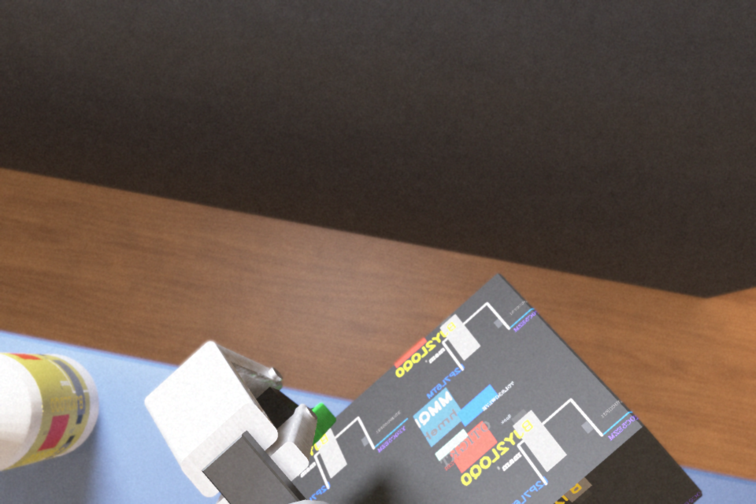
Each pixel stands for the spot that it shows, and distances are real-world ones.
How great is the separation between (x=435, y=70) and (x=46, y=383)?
0.272 metres

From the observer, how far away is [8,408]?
0.447 meters

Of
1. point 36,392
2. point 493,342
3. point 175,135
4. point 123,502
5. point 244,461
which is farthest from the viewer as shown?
point 175,135

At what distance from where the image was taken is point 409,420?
12.69 inches

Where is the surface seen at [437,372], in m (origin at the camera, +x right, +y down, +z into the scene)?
(0.021, 0.042, 0.330)

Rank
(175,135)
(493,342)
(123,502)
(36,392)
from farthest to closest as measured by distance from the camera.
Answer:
(175,135), (123,502), (36,392), (493,342)

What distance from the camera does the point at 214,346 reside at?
24.7 cm

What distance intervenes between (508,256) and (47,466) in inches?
33.60

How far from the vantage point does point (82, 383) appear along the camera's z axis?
1.750 ft

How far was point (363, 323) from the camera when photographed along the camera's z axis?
1375mm

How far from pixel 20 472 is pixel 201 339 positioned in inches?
32.89

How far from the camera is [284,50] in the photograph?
0.564 meters

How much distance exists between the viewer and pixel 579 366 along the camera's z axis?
29.0 cm

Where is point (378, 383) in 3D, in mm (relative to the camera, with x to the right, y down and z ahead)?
(0, 48, 346)

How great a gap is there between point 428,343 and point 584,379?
0.072 metres

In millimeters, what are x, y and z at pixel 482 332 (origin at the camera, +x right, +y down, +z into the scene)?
(36, 28, 328)

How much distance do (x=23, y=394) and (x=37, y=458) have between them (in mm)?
58

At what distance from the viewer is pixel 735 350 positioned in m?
1.344

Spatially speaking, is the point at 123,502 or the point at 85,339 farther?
the point at 85,339

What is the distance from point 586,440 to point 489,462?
0.033 meters

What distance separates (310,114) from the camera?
712 millimetres

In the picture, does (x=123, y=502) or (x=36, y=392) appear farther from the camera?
(x=123, y=502)

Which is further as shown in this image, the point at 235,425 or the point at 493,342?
the point at 493,342
